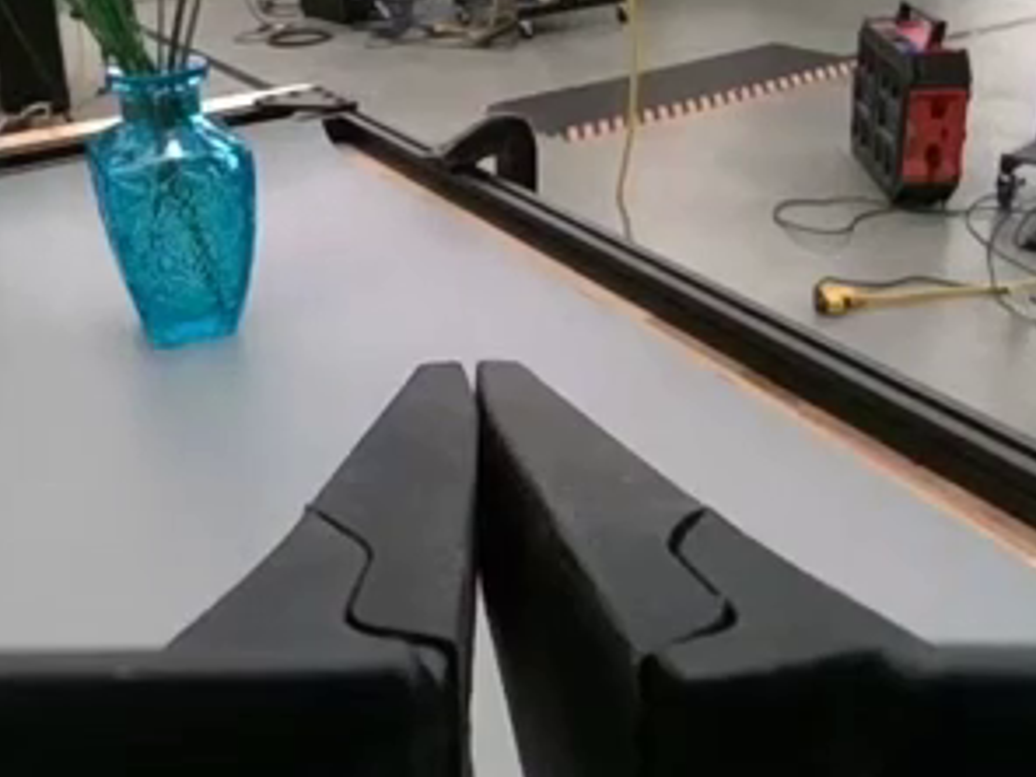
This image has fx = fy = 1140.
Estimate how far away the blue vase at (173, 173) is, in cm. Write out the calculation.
Real span ~ 12.7 cm
Edge pixels: (153, 74), (206, 338)
Span in pixels = sqrt((206 - 153)**2 + (338 - 74)**2) = 269 px
Depth = focal length * real span / span in pixels = 1140 * 12.7 / 269 = 53.8 cm
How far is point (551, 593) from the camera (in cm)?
7.7
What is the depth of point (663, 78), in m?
4.983
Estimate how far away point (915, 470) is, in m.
0.412
